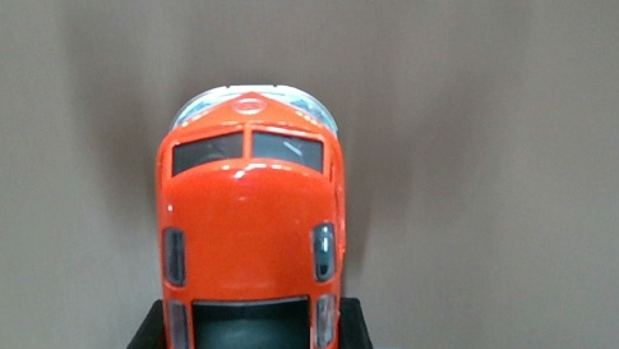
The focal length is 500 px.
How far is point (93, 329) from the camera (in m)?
0.169
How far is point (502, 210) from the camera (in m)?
0.168
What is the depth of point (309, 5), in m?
0.150
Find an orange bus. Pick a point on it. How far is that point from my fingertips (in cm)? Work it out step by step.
Where the fingertips would meet: at (257, 324), depth ≈ 16.4 cm
Orange bus: at (249, 157), depth ≈ 11.1 cm
Ahead = object depth - fingertip depth = 11.1 - 16.4 = -5.3 cm
Right of the fingertips ≈ 0.2 cm
Down from the fingertips ≈ -5.8 cm
Total distance = sqrt(ahead^2 + right^2 + down^2) = sqrt((-5.3)^2 + 0.2^2 + (-5.8)^2) = 7.9 cm
